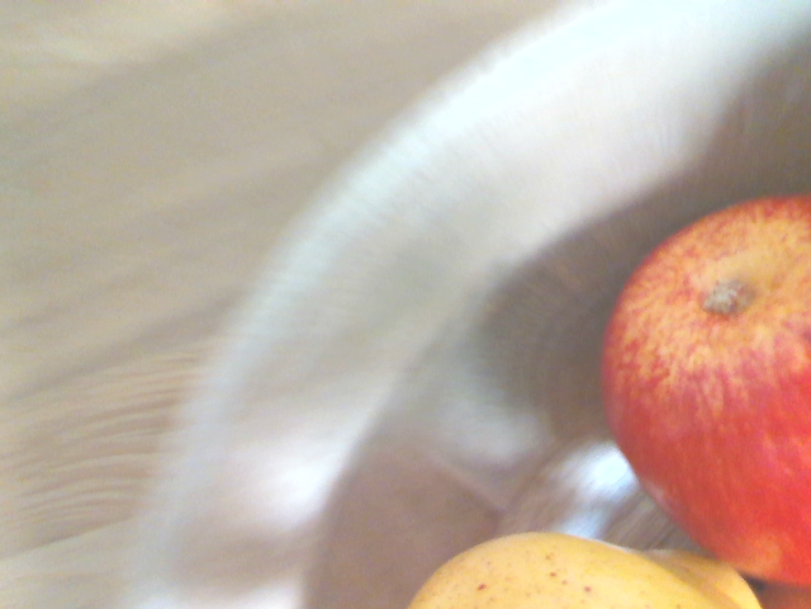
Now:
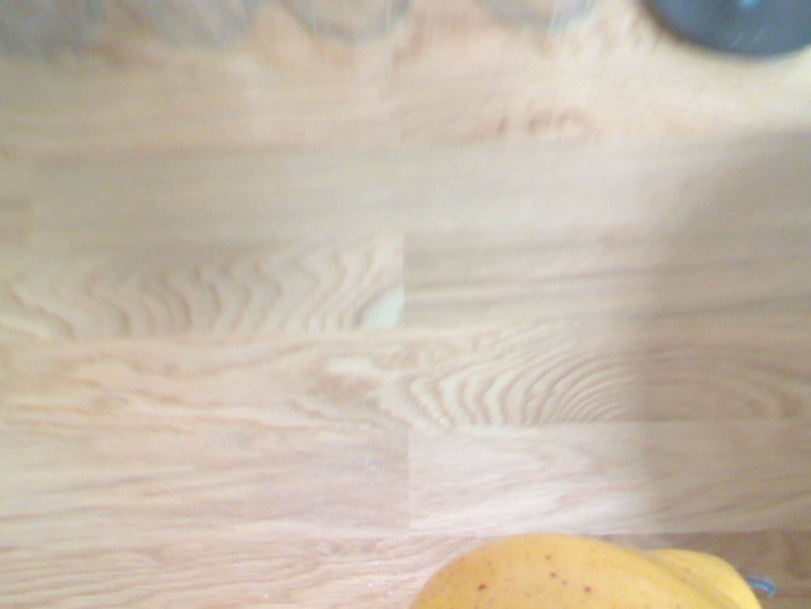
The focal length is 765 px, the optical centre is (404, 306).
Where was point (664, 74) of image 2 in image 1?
out of view
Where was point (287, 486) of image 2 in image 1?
out of view
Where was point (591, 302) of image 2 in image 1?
out of view
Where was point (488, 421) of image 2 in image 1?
out of view
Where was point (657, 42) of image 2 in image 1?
out of view
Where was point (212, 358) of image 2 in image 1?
out of view
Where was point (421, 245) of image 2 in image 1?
out of view
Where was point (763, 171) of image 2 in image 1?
[135, 148]
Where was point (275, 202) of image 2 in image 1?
out of view
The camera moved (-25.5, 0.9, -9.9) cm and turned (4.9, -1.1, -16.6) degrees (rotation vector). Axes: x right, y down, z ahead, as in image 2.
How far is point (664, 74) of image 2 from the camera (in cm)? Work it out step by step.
In image 1: out of view, so can't triangulate
Depth by eye ≈ 40.0 cm
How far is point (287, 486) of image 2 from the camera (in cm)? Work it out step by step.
In image 1: out of view, so can't triangulate
Depth by eye ≈ 35.6 cm
